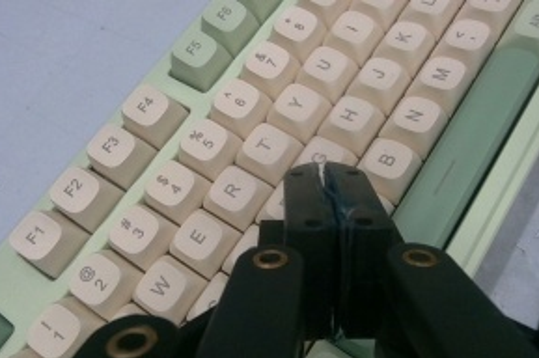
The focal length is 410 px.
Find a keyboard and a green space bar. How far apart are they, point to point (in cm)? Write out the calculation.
Keyboard: at (414, 88), depth ≈ 13.9 cm
Green space bar: at (446, 181), depth ≈ 12.3 cm
Gap across the image ≈ 3.4 cm
Depth gap = 13.9 - 12.3 = 1.6 cm
Distance = sqrt(gap across the image^2 + depth gap^2) = sqrt(3.4^2 + 1.6^2) = 3.8 cm
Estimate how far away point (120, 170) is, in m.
0.14
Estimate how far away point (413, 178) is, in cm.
13.1
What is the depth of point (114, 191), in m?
0.14
